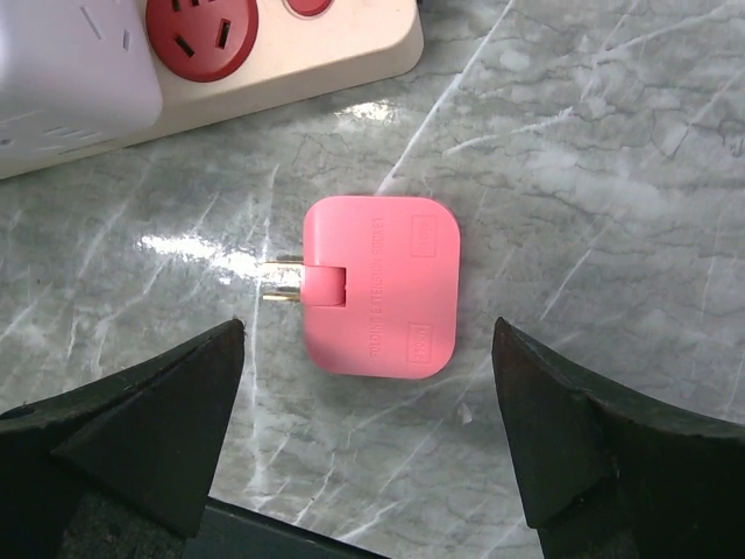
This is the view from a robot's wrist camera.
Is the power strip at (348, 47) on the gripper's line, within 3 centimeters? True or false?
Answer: False.
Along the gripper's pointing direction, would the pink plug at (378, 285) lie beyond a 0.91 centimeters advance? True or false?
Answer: True.
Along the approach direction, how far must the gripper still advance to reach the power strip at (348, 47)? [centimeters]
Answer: Roughly 6.0 centimeters.
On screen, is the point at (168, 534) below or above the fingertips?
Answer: Below.
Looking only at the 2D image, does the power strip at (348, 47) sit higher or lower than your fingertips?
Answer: Higher.
